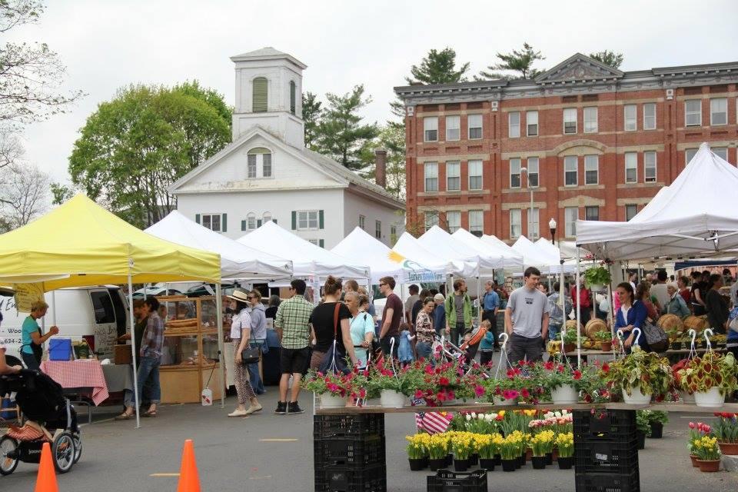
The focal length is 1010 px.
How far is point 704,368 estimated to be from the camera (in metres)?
8.19

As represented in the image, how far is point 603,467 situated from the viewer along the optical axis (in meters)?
8.13

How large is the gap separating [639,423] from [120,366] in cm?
877

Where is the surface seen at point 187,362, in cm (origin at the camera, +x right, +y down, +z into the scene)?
(-326, 210, 1823)

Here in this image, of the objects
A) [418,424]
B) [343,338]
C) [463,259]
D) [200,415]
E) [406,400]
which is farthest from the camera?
[463,259]

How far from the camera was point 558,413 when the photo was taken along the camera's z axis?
11.2 metres

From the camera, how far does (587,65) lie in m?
61.4

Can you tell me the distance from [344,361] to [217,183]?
53.2 meters

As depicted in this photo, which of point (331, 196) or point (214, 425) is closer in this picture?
point (214, 425)

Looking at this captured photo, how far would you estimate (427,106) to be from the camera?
212 ft

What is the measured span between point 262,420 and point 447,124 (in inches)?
2003

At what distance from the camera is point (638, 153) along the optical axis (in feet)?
202

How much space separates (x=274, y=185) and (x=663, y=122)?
24301 millimetres

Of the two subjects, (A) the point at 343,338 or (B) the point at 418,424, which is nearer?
(B) the point at 418,424

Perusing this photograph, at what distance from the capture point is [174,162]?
221ft

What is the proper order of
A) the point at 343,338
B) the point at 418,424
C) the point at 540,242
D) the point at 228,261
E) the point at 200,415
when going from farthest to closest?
the point at 540,242
the point at 228,261
the point at 200,415
the point at 343,338
the point at 418,424

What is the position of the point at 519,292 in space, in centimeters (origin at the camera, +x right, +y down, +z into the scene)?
(212, 66, 1432)

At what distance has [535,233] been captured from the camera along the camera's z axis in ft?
209

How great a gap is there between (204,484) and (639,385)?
453cm

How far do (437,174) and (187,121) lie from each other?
18260mm

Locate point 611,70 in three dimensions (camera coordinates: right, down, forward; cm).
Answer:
(1457, -1055, 6088)

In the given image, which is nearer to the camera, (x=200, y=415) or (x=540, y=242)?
(x=200, y=415)

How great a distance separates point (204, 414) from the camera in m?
16.4
